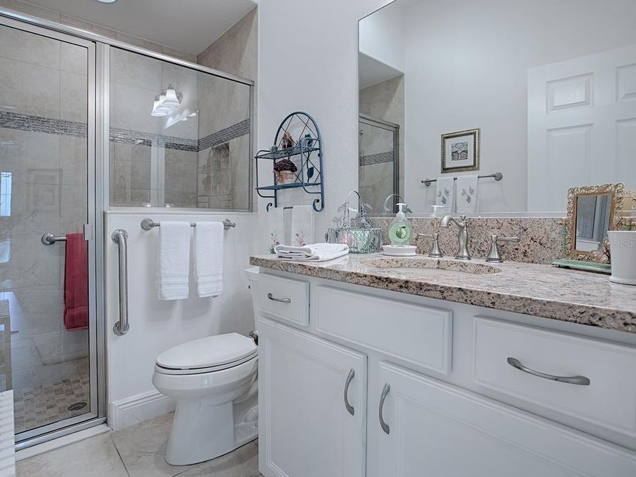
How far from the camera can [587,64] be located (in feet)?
3.58

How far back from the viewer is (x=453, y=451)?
77 centimetres

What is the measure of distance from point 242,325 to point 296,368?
4.18 ft

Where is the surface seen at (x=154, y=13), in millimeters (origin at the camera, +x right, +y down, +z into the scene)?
(-1053, -1449, 2424)

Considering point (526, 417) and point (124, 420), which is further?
point (124, 420)

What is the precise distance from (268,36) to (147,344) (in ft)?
6.27

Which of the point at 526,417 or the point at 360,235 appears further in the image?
the point at 360,235

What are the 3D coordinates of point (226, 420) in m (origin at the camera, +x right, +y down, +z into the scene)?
(-0.41, 0.81, 1.66)

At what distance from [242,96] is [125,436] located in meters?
2.00

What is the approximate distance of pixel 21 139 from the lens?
170cm

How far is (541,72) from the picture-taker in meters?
1.19

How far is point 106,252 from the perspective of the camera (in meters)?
1.84

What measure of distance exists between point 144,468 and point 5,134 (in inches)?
62.1

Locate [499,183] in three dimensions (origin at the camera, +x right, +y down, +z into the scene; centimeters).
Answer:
(62, -19, 129)

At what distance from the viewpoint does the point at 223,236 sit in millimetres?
2142

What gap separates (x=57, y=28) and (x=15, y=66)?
252 millimetres

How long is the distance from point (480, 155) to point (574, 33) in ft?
1.38

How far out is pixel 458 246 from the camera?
1.35m

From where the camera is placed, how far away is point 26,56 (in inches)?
66.5

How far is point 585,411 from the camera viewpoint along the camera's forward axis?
0.59 meters

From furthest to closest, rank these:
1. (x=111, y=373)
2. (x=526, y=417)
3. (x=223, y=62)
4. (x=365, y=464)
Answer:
(x=223, y=62) → (x=111, y=373) → (x=365, y=464) → (x=526, y=417)

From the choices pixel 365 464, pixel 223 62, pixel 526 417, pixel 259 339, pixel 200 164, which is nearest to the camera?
pixel 526 417

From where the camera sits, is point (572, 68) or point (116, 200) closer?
point (572, 68)
